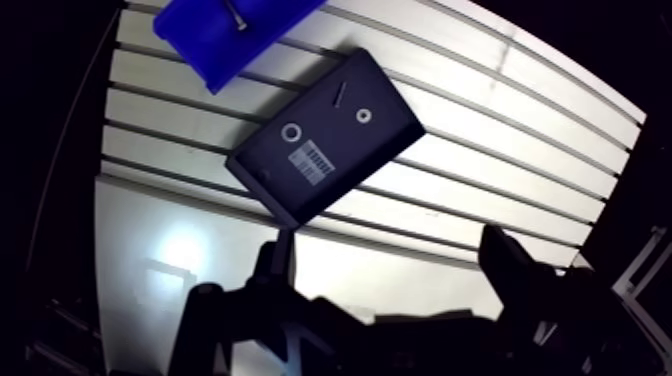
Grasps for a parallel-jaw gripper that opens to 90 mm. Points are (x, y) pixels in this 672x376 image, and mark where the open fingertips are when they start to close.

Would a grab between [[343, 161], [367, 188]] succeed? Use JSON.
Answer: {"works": true}

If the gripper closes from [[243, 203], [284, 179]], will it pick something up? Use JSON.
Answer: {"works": true}

